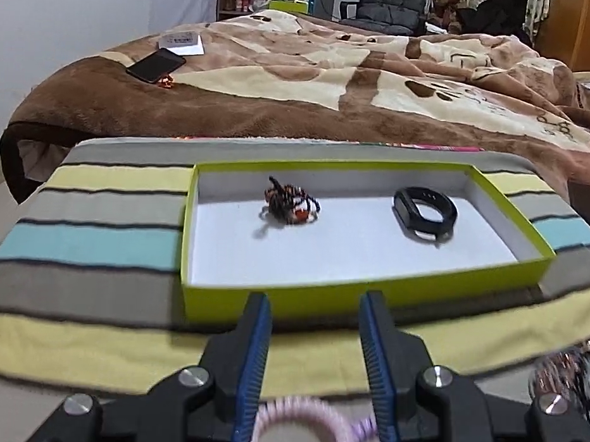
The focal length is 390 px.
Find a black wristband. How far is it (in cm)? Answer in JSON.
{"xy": [404, 200], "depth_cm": 33.7}
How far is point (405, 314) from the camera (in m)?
0.247
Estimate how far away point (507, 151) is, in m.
0.674
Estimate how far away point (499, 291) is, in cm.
26.9
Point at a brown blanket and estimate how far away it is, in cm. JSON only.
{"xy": [502, 86], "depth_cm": 103.2}
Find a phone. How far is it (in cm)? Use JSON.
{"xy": [161, 60], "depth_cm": 83.1}
